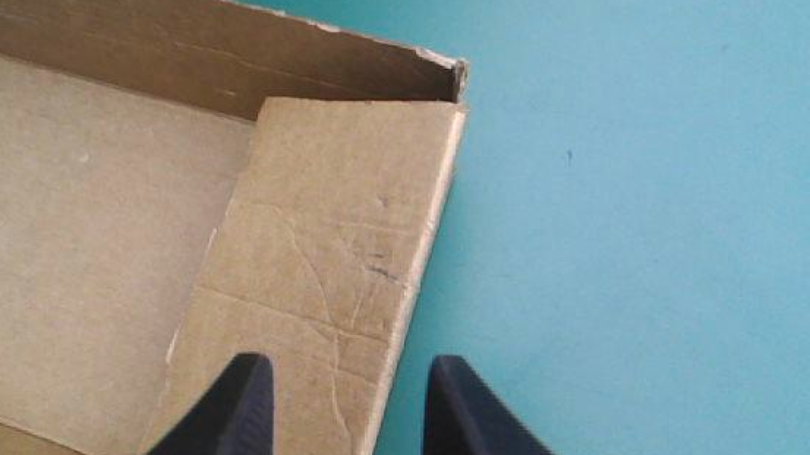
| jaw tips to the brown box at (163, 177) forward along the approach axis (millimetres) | 241 |
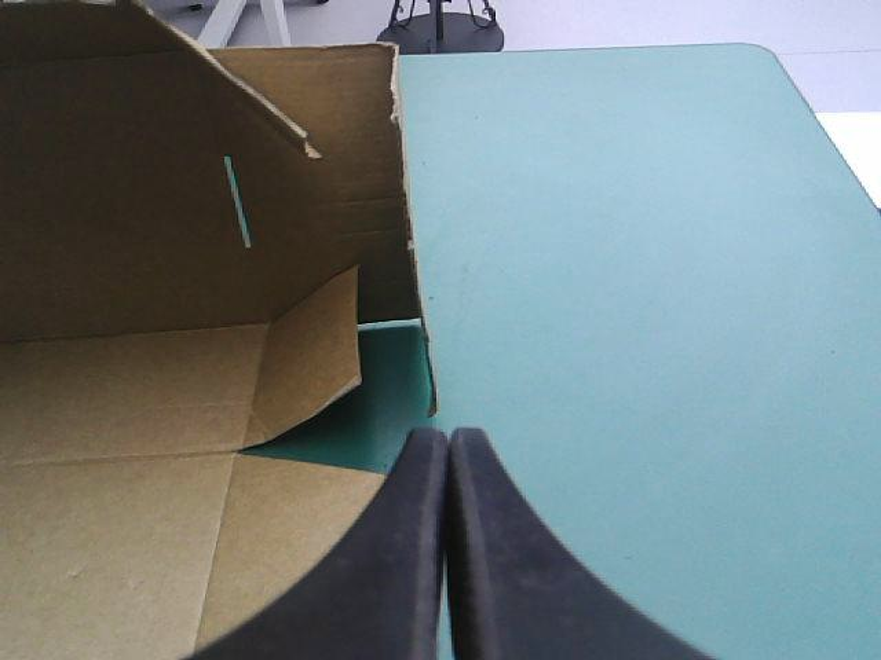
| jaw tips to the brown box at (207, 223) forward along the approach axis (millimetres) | 274 |
